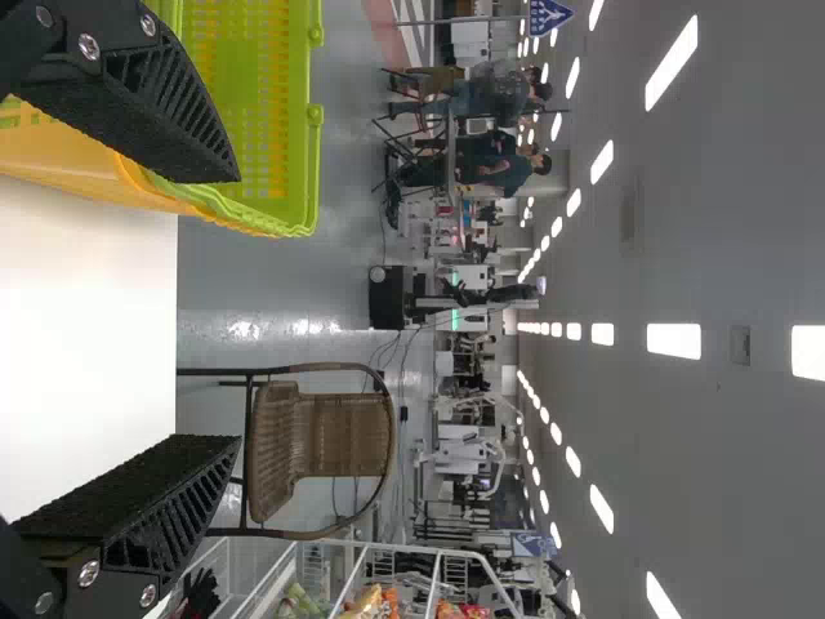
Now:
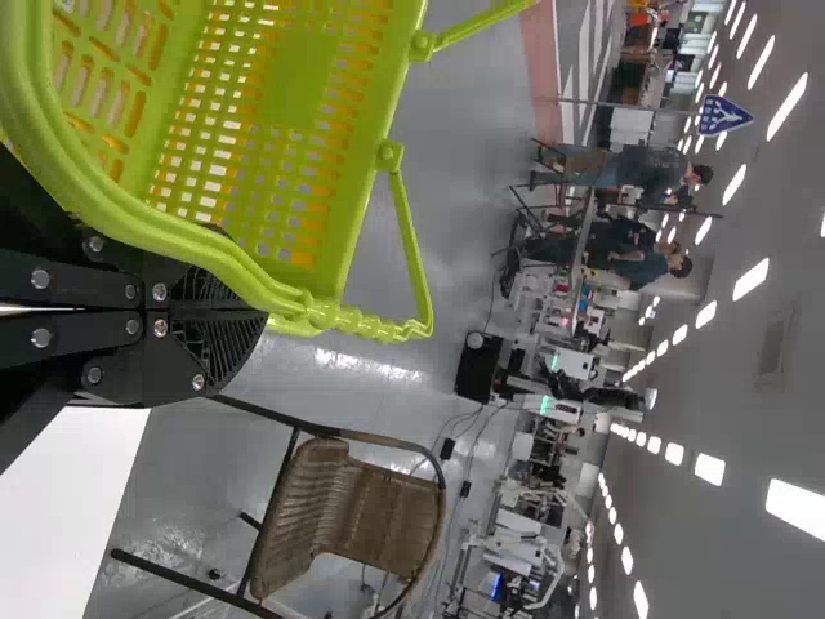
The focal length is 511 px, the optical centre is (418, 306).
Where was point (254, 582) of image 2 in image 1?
[253, 510]
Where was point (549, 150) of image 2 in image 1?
[401, 77]
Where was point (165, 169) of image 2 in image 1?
hidden
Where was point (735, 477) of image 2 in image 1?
[622, 333]
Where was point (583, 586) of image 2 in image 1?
[526, 469]
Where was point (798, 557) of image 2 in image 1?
[676, 378]
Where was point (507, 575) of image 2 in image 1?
[459, 478]
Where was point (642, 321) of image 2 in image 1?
[523, 223]
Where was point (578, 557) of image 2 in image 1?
[516, 448]
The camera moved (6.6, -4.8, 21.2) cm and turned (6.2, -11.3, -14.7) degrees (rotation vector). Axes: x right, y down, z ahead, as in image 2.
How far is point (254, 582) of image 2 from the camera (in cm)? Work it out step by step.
In image 1: (253, 510)
Lens distortion: small
With the camera's turn undone = (253, 510) rotated by (-6.2, 11.3, 14.7) degrees = (301, 527)
Shift in y = 527 - 582 = -55 px
Pixels from centre = 527 - 306 = 221 px
Depth = (focal length * move down - pixels from centre * move ahead) / shift = (511 * (-4.8) - 221 * 21.2) / (-55) = (-2452.8 - 4685.2) / (-55) = -7138 / (-55) = 129.8 cm
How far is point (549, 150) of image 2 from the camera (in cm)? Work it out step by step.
In image 1: (401, 77)
Lens distortion: small
With the camera's turn undone = (401, 77) rotated by (-6.2, 11.3, 14.7) degrees = (551, 152)
Shift in x = 551 - 549 = 2 px, too small to triangulate
Depth by eye: about 530.8 cm
